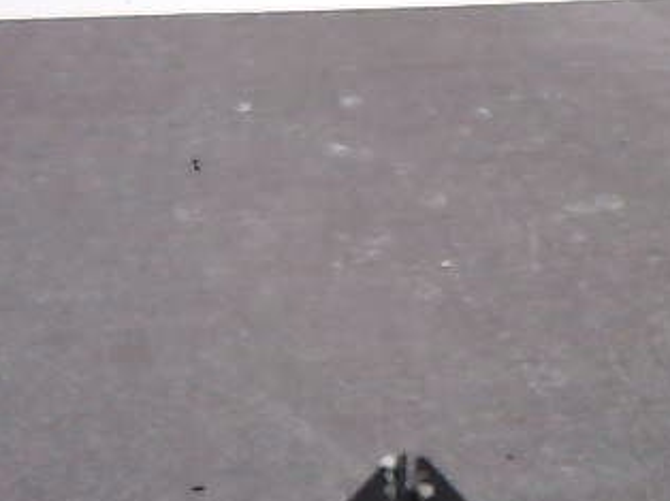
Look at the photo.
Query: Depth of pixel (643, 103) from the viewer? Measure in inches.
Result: Approximately 23.7 in.
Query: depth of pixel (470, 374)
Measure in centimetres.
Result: Approximately 36.1 cm.
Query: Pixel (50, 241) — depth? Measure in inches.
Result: Approximately 18.0 in.
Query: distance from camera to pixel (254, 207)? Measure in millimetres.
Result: Approximately 484 mm.
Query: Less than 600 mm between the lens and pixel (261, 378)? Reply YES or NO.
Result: YES.
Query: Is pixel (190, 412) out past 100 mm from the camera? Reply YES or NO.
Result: YES.
